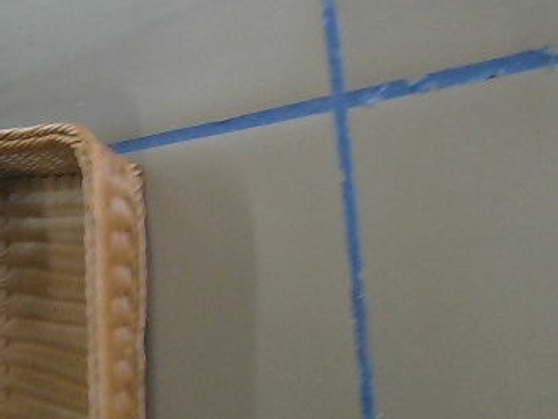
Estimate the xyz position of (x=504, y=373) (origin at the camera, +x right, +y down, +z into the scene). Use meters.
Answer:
(0.109, 0.079, 0.385)

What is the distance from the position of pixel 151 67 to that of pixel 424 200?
221 mm

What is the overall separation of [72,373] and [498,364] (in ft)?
1.007

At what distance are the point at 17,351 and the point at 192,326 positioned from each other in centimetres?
17.8

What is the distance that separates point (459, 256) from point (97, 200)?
0.214 metres

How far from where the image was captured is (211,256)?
1.601 ft

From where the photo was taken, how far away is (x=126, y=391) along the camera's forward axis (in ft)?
1.609

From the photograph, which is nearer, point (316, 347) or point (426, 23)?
point (426, 23)

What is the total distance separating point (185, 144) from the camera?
49.9 centimetres

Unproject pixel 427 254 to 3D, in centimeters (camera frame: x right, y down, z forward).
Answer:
(7.8, 2.3, 40.5)

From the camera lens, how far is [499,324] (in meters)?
0.385

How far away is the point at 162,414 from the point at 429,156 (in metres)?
0.253

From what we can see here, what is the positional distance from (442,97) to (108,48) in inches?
10.31

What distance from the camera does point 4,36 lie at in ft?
2.021

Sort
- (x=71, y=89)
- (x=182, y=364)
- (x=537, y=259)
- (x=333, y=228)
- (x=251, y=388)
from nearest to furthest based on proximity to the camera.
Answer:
1. (x=537, y=259)
2. (x=333, y=228)
3. (x=251, y=388)
4. (x=182, y=364)
5. (x=71, y=89)

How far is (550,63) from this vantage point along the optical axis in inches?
14.36

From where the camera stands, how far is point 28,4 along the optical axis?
0.596 m

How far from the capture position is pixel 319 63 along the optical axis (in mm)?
439

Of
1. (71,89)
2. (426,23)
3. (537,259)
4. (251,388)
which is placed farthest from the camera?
(71,89)

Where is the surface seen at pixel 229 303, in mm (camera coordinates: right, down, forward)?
(-31, 59, 481)

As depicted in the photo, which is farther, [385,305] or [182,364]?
[182,364]

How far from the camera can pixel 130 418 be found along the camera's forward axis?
49.5 centimetres

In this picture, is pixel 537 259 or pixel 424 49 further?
pixel 424 49
